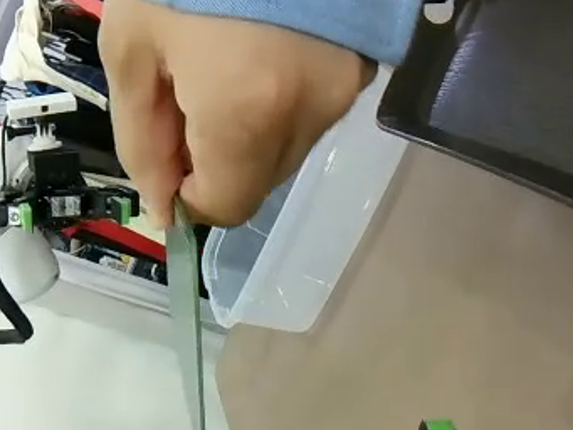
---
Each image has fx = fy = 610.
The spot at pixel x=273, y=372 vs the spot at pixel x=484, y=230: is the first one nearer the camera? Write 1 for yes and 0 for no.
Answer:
0
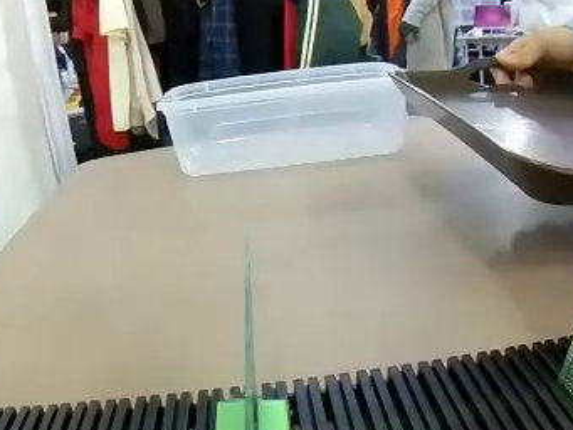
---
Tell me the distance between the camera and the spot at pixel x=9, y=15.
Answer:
Roughly 1.79 m from the viewpoint.
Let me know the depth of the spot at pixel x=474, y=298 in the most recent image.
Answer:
Close to 0.40 m.
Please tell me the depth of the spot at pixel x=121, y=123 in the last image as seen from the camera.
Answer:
Depth: 2.04 m.
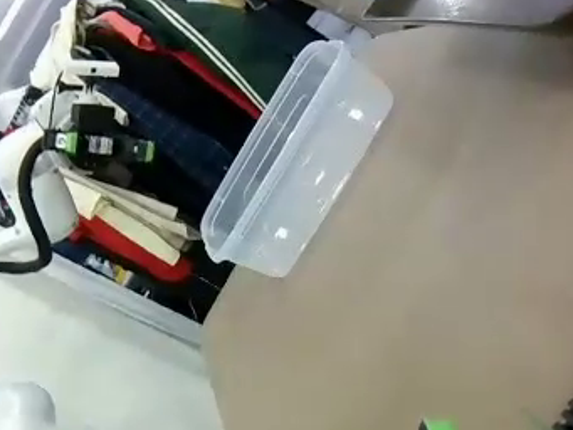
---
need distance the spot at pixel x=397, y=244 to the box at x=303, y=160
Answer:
My estimate is 0.19 m.
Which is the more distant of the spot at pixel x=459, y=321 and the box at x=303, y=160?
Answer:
The box at x=303, y=160 sits farther back.
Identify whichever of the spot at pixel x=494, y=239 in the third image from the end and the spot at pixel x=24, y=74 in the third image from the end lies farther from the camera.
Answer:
The spot at pixel x=24, y=74 in the third image from the end is the more distant one.
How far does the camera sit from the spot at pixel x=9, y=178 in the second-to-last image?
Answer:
Somewhere near 1.89 m.
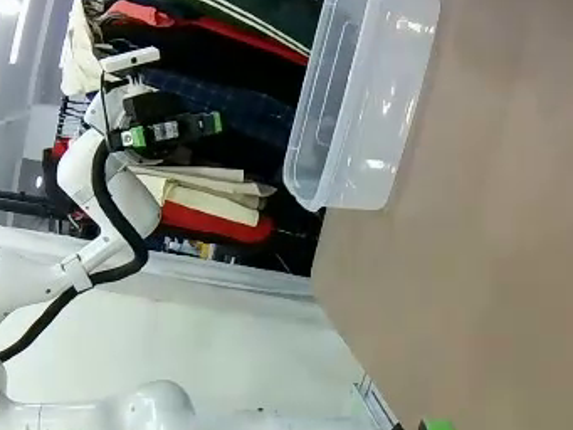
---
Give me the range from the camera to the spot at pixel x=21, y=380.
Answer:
The spot at pixel x=21, y=380 sits about 1.89 m away.
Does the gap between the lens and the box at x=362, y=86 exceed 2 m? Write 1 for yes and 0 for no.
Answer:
0
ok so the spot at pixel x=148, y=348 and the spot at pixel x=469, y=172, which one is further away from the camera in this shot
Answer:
The spot at pixel x=148, y=348 is further away.
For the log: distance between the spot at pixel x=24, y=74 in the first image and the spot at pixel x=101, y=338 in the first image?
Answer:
They're about 0.86 m apart.
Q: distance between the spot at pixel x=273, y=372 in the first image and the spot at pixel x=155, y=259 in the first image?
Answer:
About 1.45 m, straight-line.
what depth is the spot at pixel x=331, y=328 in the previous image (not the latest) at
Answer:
About 0.63 m.
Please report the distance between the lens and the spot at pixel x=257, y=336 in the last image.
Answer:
Maybe 2.05 m.
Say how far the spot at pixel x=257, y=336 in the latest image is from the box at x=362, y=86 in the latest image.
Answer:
roughly 1.47 m
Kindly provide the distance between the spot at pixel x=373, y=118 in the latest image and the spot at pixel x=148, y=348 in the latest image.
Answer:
Roughly 1.48 m.
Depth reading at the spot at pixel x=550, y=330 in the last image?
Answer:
Looks like 0.44 m.
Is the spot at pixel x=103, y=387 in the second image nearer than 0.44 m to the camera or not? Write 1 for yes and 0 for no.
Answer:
1
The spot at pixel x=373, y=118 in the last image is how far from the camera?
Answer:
0.73 m from the camera.
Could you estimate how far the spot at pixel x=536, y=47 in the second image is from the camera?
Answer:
0.64 m, roughly.
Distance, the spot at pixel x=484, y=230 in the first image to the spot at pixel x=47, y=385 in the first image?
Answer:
That's roughly 1.70 m.
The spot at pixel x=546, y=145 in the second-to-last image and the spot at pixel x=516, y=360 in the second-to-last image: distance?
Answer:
~0.19 m
